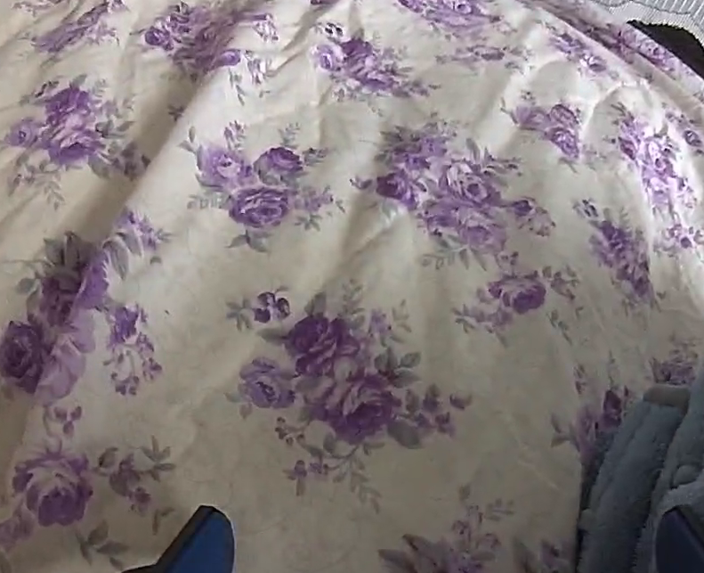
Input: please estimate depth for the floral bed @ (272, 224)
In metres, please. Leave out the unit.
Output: 0.184
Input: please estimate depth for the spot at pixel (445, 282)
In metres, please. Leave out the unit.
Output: 0.184
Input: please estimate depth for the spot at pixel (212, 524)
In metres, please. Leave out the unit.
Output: 0.104
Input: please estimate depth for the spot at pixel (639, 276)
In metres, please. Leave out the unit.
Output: 0.235
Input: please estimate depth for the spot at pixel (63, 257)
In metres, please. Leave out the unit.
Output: 0.153
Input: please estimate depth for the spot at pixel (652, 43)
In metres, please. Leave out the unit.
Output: 0.364
